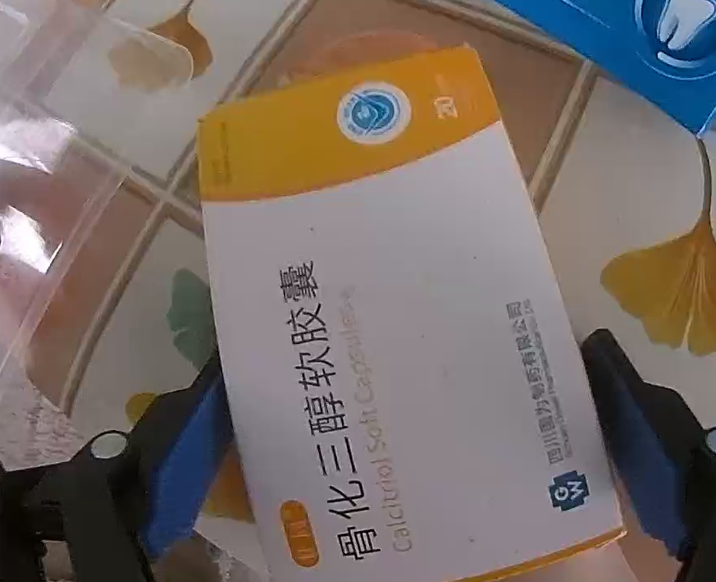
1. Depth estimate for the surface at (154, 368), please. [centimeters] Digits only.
14.0
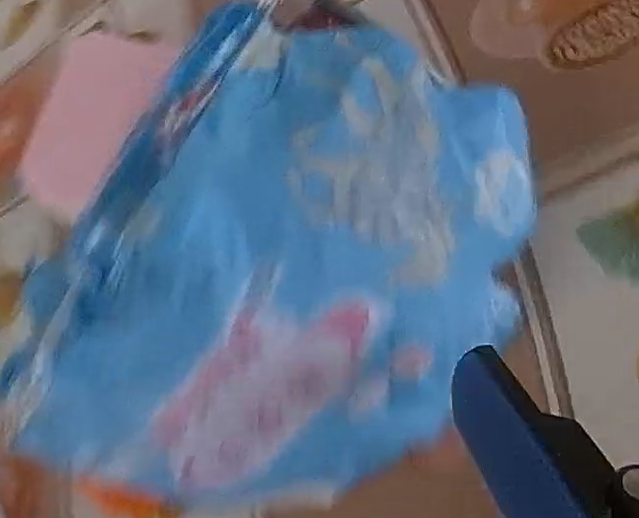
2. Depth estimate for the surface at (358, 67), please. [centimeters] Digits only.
12.1
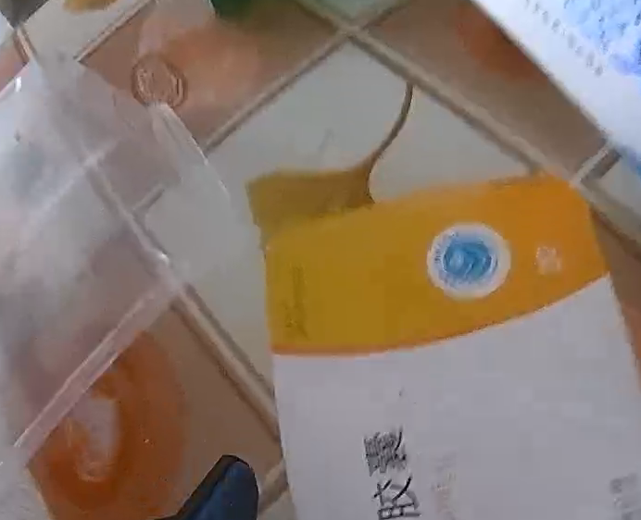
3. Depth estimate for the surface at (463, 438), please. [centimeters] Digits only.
9.7
